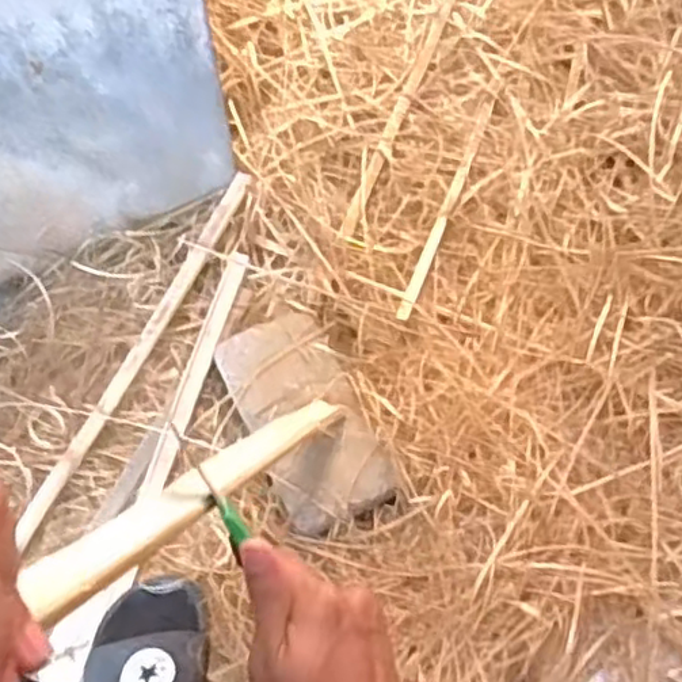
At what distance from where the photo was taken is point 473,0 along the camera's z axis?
105.6 cm

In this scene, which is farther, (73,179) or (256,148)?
(256,148)

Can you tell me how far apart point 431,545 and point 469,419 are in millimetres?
123

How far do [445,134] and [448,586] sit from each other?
535 millimetres

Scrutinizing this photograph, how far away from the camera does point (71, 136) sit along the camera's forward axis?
784 mm

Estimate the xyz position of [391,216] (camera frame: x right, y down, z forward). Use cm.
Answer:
(5.7, -14.0, 92.7)

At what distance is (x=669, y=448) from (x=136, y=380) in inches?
21.46

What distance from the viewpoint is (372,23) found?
1.061 m

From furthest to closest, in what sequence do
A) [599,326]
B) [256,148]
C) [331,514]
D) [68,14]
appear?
[256,148], [599,326], [331,514], [68,14]

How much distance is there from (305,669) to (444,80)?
80.0cm

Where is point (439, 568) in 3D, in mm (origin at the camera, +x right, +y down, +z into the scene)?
(86, 198, 717)

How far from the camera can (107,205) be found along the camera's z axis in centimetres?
87.7

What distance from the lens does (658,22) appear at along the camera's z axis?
0.998 meters

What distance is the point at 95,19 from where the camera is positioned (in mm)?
696

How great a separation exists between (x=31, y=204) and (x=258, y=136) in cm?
26.8

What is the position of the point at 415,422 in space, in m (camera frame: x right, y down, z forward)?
(0.070, 0.076, 0.776)

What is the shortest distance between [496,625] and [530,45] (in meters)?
0.707

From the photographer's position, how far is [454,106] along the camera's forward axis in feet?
3.291

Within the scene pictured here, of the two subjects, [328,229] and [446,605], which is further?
[328,229]

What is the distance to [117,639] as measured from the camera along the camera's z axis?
27.85 inches

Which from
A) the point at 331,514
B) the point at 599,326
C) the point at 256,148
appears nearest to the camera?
the point at 331,514

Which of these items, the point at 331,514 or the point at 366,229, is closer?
the point at 331,514

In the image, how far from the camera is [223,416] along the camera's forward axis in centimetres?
82.0
